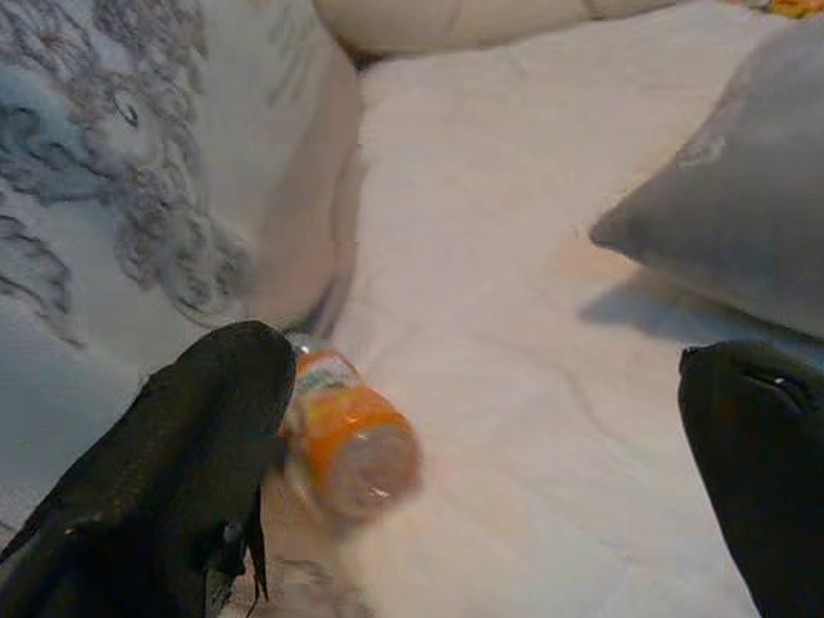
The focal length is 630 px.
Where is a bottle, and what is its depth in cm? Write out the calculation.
Position in the image: (355, 452)
Edge pixels: (292, 468), (372, 388)
Size in the image = √((372 - 292)² + (468 - 388)²) = 113 px
Physical size ≈ 5.6 cm
Depth = focal length × physical size / size in the image = 630 × 5.6 / 113 = 31.2 cm
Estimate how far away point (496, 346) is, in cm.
40.9
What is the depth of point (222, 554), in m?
0.075
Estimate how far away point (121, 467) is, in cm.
6.4
